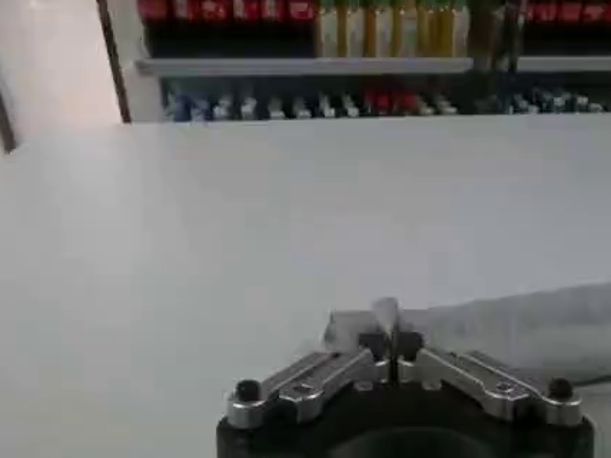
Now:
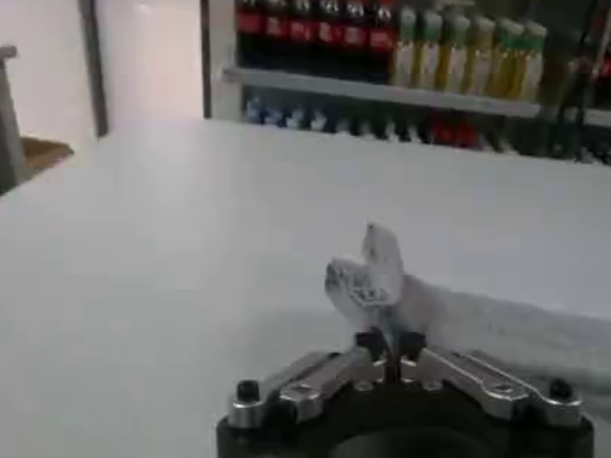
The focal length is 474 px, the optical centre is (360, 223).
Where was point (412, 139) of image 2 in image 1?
[349, 111]
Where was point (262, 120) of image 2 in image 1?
[188, 113]
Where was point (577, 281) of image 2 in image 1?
[554, 243]
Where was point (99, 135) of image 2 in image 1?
[6, 150]
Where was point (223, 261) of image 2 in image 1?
[168, 290]
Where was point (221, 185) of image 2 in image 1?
[151, 198]
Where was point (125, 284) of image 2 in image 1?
[50, 341]
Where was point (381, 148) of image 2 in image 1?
[318, 127]
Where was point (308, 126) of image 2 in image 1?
[238, 113]
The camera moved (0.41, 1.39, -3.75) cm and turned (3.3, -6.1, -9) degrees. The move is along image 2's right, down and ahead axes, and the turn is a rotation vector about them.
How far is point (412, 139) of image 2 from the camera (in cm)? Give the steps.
Same point in image 1: (349, 111)
Lens distortion: small
With the camera's turn undone = (349, 111) rotated by (-3.3, 6.1, 9) degrees = (415, 142)
Disparity in x = 415 − 412 = 3 px, too small to triangulate
Estimated depth ≈ 141.6 cm
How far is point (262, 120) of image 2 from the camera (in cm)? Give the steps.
Same point in image 1: (188, 113)
Lens distortion: small
With the camera's turn undone = (188, 113) rotated by (-3.3, 6.1, 9) degrees = (261, 124)
Disparity in y = 124 − 120 = 4 px, too small to triangulate
Estimated depth ≈ 147.2 cm
